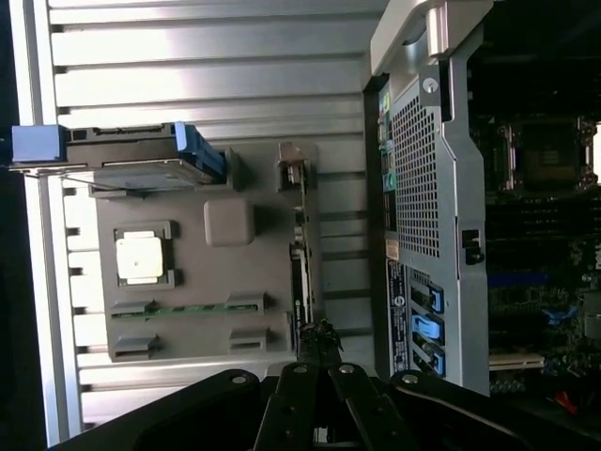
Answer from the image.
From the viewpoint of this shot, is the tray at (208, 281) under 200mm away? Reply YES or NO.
NO
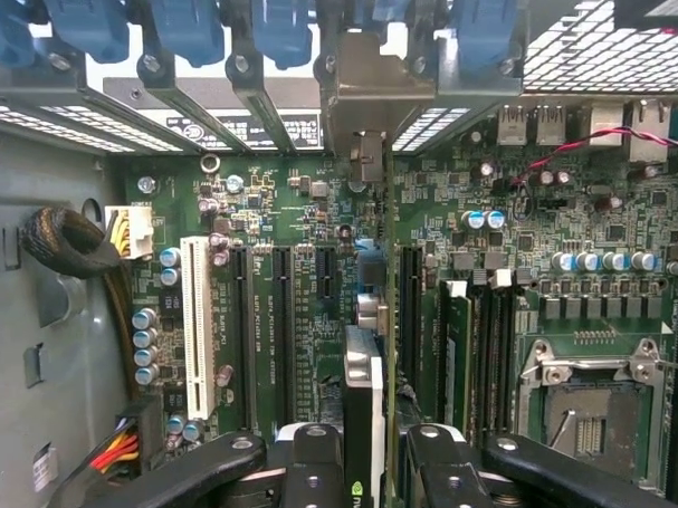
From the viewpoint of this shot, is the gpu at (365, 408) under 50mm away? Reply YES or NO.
NO
